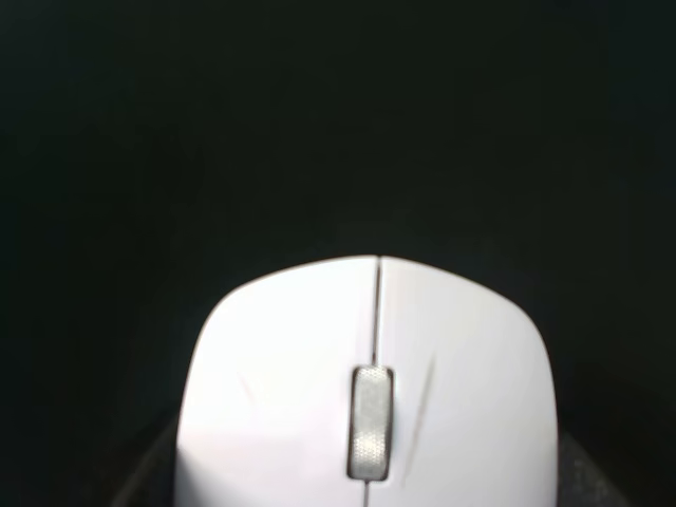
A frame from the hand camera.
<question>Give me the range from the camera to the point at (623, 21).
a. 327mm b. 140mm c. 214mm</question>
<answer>b</answer>
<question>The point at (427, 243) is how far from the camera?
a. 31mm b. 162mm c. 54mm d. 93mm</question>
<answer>b</answer>
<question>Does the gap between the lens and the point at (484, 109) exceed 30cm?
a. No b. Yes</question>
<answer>a</answer>
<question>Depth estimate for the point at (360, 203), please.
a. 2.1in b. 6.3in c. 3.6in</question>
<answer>b</answer>
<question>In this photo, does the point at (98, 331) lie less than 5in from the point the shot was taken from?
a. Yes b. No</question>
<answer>b</answer>
